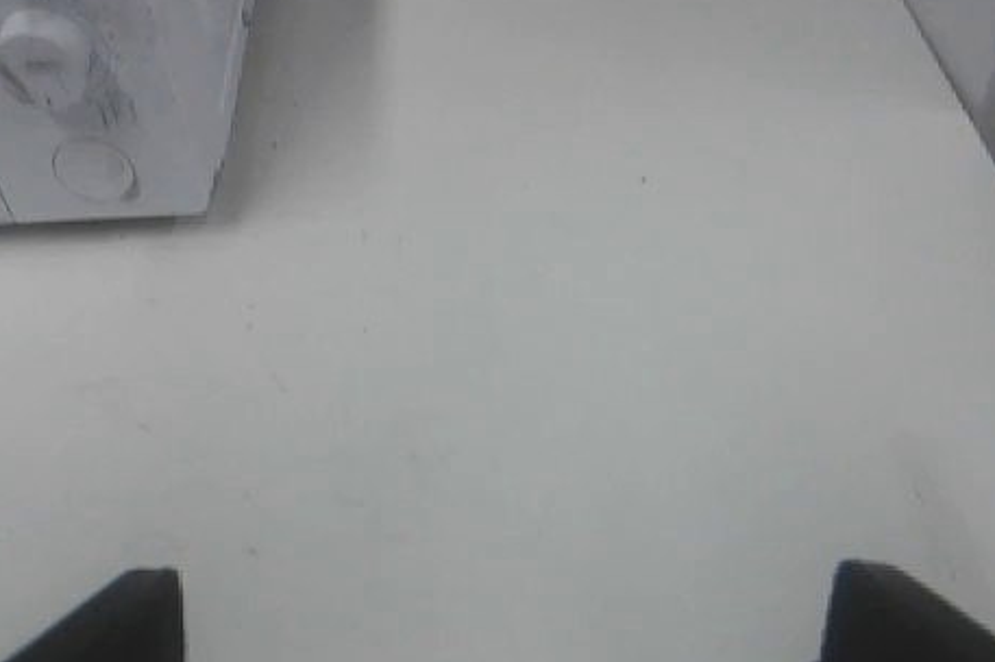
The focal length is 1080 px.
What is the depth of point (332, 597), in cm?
40.8
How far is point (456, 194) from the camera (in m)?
0.559
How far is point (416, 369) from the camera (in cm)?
48.1
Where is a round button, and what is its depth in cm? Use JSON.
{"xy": [94, 168], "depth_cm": 50.0}
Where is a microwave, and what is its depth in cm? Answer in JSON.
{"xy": [27, 44], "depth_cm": 43.3}
